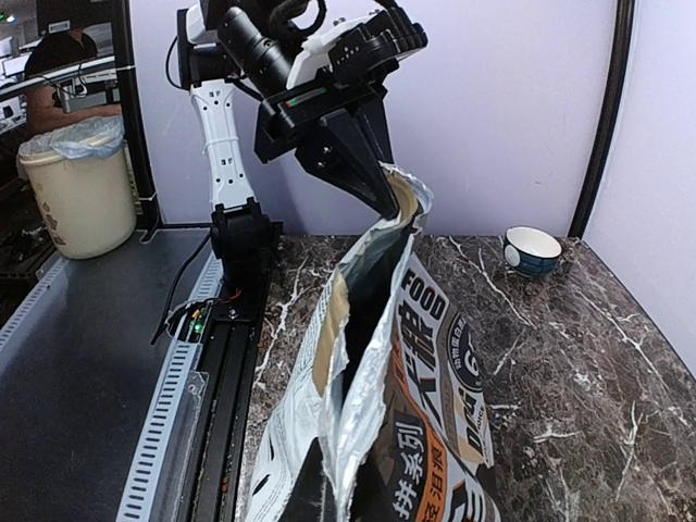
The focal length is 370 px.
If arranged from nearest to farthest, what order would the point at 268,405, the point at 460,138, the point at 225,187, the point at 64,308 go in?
1. the point at 268,405
2. the point at 225,187
3. the point at 64,308
4. the point at 460,138

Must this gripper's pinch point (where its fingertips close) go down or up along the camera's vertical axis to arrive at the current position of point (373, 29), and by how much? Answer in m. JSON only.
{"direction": "up", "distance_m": 0.164}

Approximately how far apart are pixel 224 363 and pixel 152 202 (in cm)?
45.7

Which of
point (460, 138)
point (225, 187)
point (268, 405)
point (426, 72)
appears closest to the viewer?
point (268, 405)

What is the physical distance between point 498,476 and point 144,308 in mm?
565

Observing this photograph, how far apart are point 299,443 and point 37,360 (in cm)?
56.8

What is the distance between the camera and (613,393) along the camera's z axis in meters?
0.412

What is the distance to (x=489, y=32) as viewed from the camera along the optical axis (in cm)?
58.0

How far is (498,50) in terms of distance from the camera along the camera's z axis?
600 millimetres

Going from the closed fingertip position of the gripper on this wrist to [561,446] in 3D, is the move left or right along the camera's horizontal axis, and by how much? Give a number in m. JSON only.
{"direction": "right", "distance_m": 0.271}

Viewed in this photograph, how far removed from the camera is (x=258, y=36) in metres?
0.231

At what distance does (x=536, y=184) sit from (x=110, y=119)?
0.963 m

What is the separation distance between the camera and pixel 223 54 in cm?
46.9

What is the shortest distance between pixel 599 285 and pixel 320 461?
0.754 meters

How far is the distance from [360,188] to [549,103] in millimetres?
657

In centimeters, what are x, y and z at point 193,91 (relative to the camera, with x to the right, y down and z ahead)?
(-20.6, -24.1, 46.6)

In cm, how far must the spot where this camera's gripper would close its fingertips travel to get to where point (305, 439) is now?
2.5

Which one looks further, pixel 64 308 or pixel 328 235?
pixel 328 235

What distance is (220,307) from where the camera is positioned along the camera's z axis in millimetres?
560

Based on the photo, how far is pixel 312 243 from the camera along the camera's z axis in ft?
2.395

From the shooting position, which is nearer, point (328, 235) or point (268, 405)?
point (268, 405)

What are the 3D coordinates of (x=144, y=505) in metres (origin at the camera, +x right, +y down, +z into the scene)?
(-0.204, 0.255, 0.297)

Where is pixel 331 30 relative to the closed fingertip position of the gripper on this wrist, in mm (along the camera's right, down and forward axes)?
(-4, -170, 73)

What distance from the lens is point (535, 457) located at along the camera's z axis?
35.1 centimetres

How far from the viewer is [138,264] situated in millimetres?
656

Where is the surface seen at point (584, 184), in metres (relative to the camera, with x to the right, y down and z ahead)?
(0.592, -0.186, 0.750)
